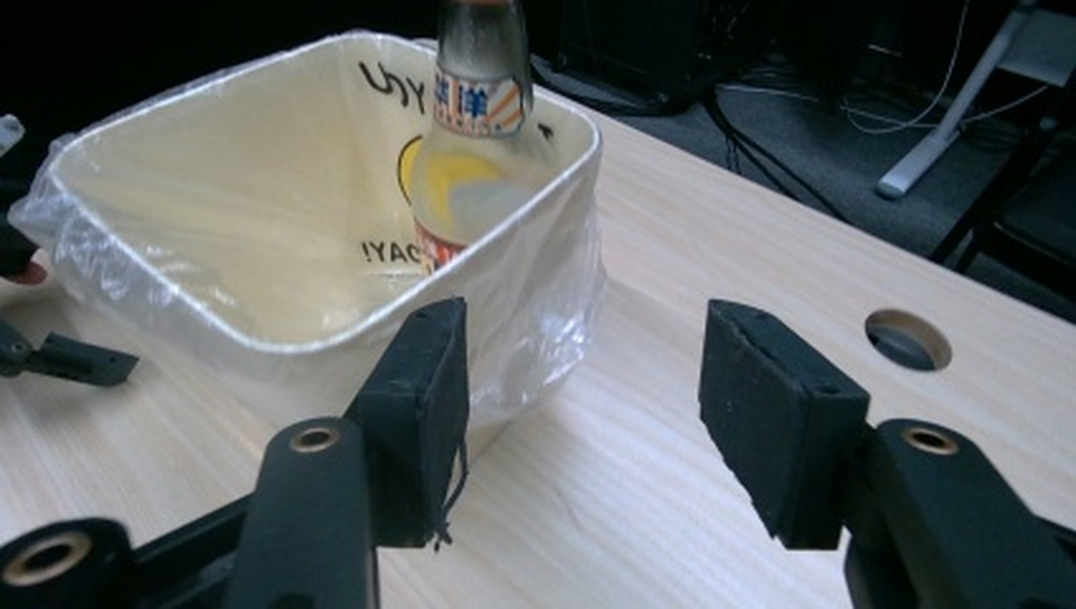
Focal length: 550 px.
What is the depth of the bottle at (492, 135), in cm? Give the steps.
Actual size ≈ 4.1 cm
Endpoints: (427, 135), (539, 135)
Size in the image = 539 - 427 = 112 px
Depth = focal length * actual size / size in the image = 550 * 4.1 / 112 = 20.1 cm
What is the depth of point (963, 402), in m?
0.308
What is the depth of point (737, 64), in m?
1.867
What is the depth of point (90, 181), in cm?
20.2
